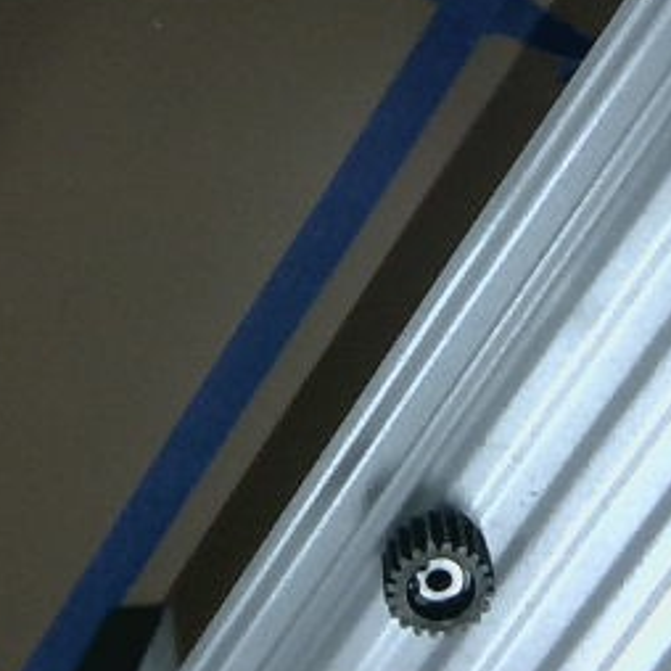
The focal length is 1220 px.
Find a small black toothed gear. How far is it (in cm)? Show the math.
Location: (437, 561)
Endpoints: (438, 508), (438, 632)
Apparent size = 632 - 508 = 124 px
Real size: about 2.3 cm
Distance = focal length * real size / apparent size = 1220 * 2.3 / 124 = 22.6 cm
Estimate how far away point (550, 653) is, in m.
0.25
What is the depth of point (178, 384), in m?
0.24
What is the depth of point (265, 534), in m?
0.25
